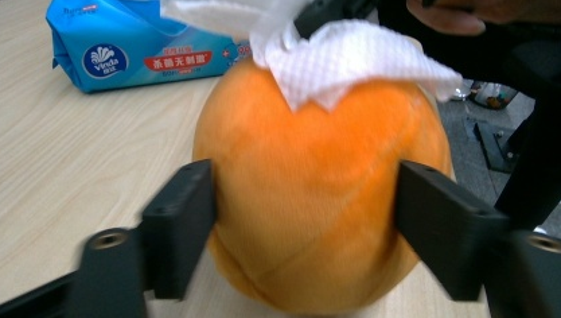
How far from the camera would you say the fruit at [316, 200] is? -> around 8.2 cm
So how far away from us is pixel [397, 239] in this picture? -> around 9.2 cm
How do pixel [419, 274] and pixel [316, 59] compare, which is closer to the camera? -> pixel [316, 59]
